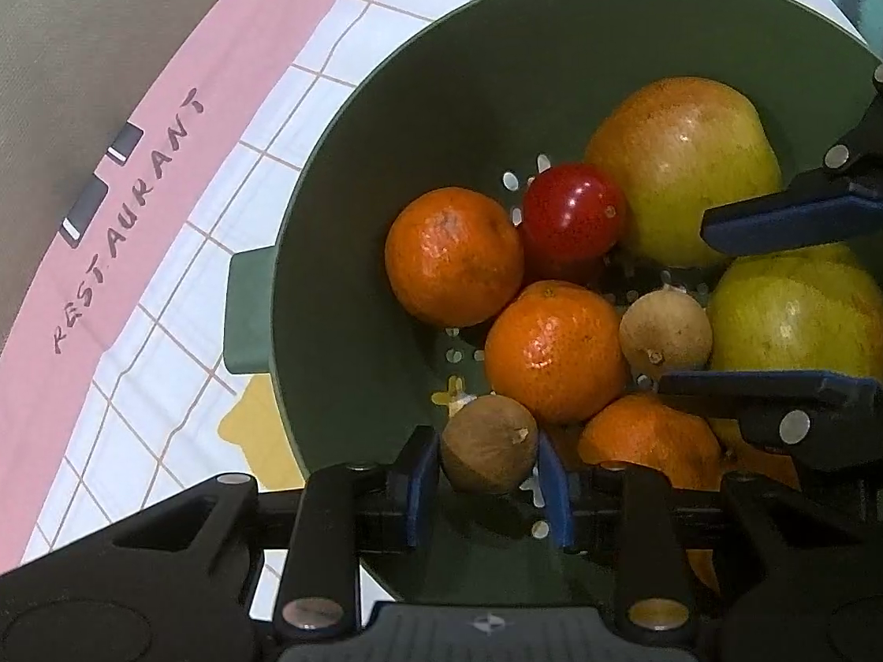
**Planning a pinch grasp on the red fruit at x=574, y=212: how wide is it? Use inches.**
1.2 in

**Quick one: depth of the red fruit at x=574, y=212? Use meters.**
0.162 m

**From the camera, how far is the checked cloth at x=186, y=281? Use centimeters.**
25.0 cm

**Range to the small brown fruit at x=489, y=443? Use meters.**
0.147 m

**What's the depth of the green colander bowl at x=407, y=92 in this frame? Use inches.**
6.4 in

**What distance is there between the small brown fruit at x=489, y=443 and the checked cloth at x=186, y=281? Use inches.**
7.2 in

